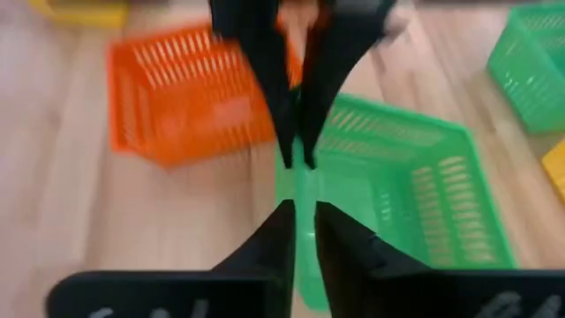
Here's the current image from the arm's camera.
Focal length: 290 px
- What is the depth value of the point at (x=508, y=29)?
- 262 millimetres
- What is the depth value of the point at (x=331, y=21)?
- 105 millimetres
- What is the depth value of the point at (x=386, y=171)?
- 230 millimetres
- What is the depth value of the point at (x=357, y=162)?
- 222 millimetres
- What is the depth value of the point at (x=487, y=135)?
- 270 millimetres
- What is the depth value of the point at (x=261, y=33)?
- 106 millimetres
